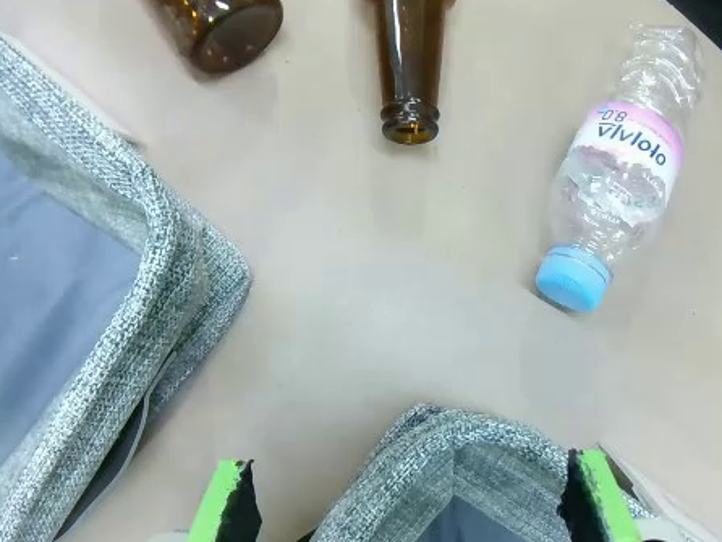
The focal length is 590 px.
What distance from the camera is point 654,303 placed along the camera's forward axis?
282 millimetres

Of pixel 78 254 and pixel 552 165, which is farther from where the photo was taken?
pixel 552 165

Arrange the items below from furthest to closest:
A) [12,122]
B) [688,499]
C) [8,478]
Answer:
[688,499] > [8,478] > [12,122]

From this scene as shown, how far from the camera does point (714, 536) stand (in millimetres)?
259

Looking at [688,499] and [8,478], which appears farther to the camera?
[688,499]

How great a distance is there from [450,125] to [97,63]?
0.633 feet

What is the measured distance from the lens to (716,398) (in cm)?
27.5

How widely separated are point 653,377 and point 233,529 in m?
0.24

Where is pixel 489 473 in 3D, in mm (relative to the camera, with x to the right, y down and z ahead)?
(57, 91, 246)

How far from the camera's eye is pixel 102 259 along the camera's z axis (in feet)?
0.84

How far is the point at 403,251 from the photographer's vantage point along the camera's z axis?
275 mm

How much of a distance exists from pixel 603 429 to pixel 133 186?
9.42 inches

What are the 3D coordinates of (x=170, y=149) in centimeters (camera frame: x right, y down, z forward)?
(-9.5, -6.1, 27.5)

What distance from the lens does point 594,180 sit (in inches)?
10.04

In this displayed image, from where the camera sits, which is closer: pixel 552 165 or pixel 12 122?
pixel 12 122

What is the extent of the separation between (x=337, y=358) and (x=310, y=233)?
6.0 centimetres

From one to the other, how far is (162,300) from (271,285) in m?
0.10

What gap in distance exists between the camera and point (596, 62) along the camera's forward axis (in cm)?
30.9

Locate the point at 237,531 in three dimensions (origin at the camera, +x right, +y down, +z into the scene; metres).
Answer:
(-0.028, 0.056, 0.116)

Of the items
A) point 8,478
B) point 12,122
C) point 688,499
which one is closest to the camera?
point 12,122

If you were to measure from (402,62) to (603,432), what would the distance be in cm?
20.5

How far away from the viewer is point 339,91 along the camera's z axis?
28.8cm

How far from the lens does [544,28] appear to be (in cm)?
31.0
